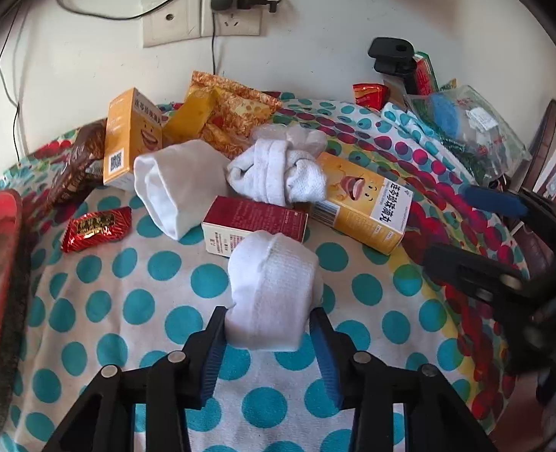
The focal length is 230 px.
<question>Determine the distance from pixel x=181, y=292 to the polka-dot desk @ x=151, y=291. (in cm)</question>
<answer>2.1 centimetres</answer>
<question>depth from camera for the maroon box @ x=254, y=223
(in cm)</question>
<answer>13.9 centimetres</answer>
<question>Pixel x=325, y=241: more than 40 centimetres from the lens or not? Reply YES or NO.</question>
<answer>NO</answer>
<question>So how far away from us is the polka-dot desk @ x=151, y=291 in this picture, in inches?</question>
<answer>5.2 inches</answer>
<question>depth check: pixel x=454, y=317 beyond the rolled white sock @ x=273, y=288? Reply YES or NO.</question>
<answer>YES</answer>
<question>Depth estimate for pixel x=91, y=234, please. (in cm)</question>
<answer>13.6 centimetres</answer>
